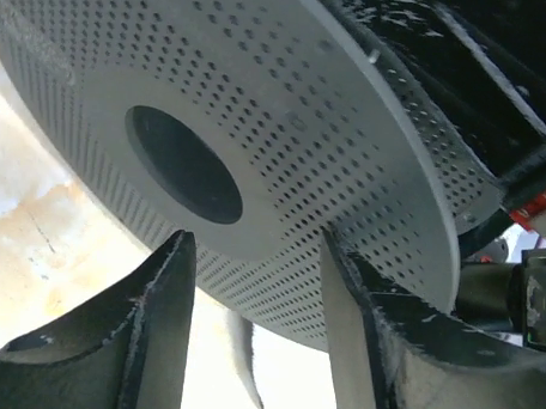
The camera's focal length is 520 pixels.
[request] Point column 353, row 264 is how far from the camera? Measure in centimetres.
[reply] Around 11.5 cm
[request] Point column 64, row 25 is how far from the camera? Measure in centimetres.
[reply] Around 15.4 cm
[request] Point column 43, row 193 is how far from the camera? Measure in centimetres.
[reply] Around 26.8 cm
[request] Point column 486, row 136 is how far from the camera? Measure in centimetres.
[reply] Around 15.3 cm
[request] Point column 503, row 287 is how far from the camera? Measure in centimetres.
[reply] Around 45.4 cm
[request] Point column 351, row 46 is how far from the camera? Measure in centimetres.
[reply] Around 10.0 cm
